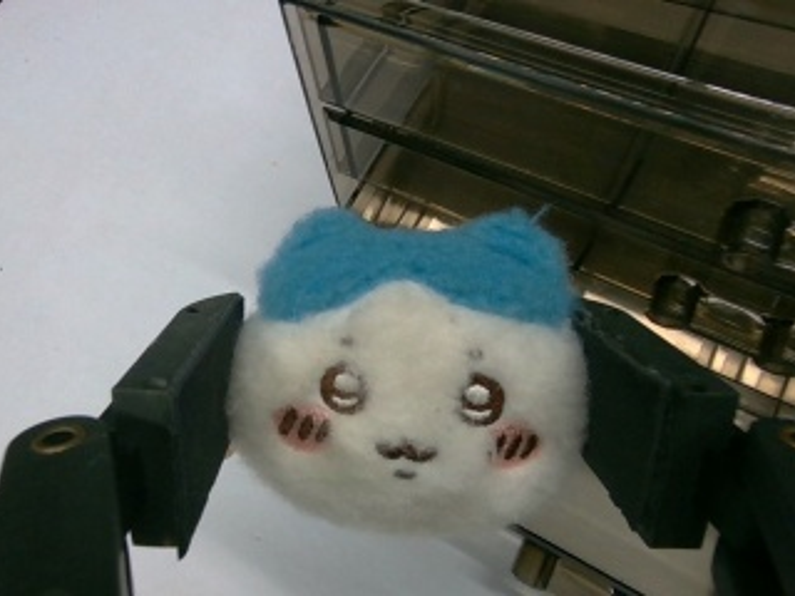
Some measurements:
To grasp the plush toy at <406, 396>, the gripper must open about 49 mm.
